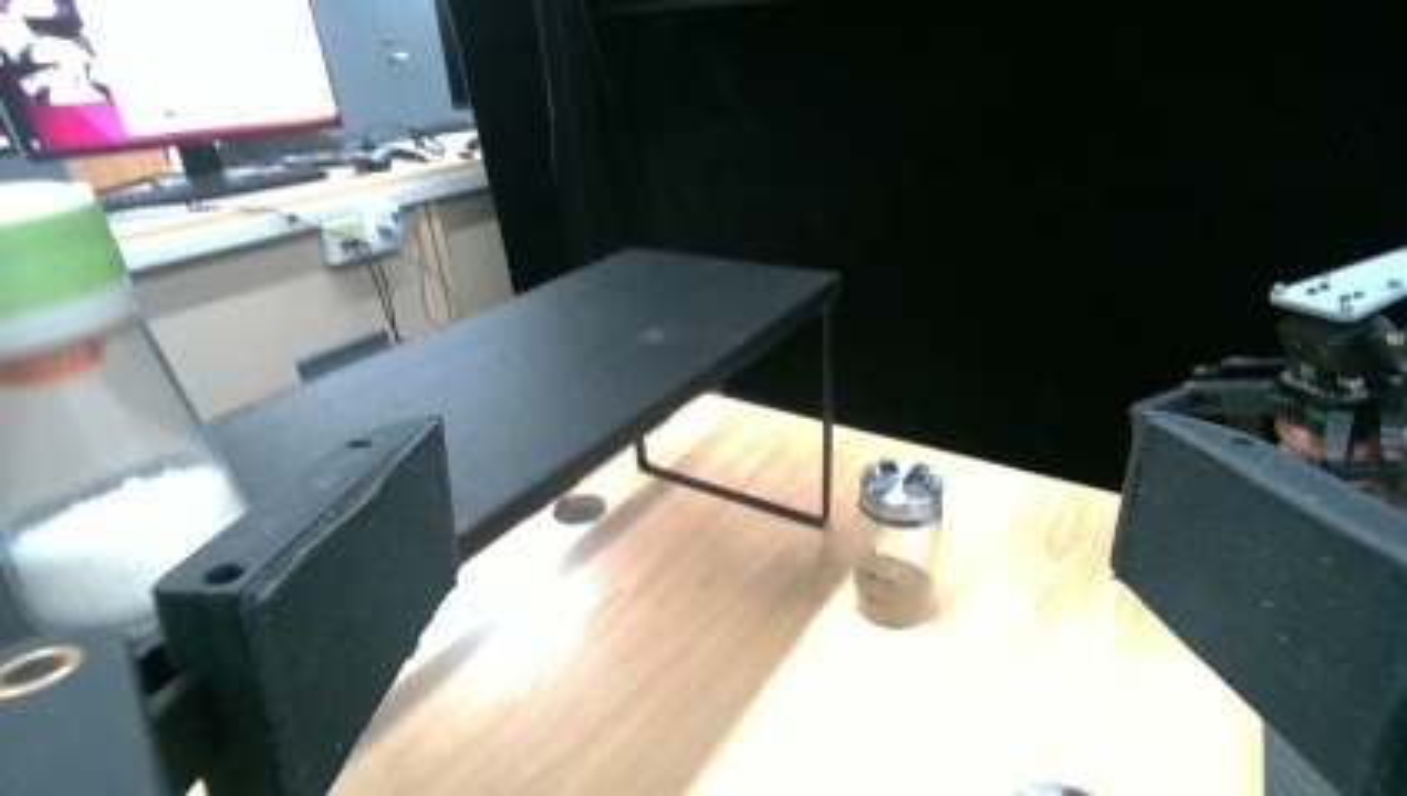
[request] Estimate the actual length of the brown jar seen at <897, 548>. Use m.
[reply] Roughly 0.125 meters.
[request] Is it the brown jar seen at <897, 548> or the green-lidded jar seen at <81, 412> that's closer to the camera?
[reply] The green-lidded jar.
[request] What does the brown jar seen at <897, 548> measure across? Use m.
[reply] Roughly 0.056 meters.
